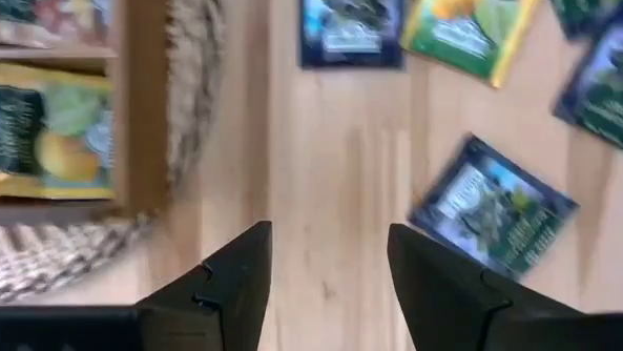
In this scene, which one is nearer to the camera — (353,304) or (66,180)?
(66,180)

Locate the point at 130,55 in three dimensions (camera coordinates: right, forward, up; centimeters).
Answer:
(-9.2, 17.1, 6.1)

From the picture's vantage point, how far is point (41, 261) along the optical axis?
21.5cm

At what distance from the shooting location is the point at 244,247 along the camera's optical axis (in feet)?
0.27

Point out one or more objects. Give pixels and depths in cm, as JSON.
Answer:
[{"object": "dark blue sachet", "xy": [490, 204], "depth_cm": 20.7}]

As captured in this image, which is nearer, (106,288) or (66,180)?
(66,180)

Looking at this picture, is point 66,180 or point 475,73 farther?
point 475,73

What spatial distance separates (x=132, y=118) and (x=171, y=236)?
8.3 cm

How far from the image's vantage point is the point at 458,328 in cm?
6.9

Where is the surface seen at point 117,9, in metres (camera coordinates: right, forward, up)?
(-0.095, 0.164, 0.080)

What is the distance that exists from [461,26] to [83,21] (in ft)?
0.71

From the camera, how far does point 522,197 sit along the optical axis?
206 mm

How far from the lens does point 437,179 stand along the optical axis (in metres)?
0.21

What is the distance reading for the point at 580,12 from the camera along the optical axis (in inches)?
8.04

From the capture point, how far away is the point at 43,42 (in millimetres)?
175

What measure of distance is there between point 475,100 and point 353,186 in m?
0.09

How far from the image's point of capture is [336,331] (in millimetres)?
215

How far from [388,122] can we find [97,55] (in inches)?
6.34
